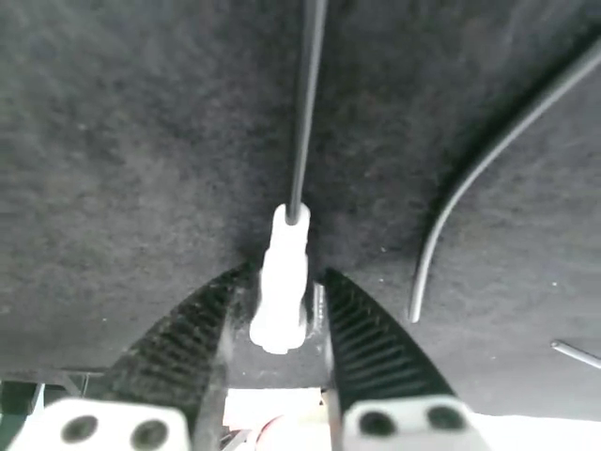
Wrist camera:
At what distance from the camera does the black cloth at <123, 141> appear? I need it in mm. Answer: About 78 mm.
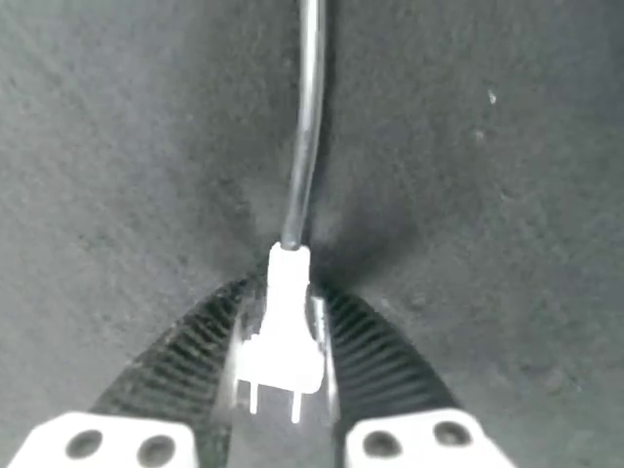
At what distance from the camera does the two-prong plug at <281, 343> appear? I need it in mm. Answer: About 119 mm.
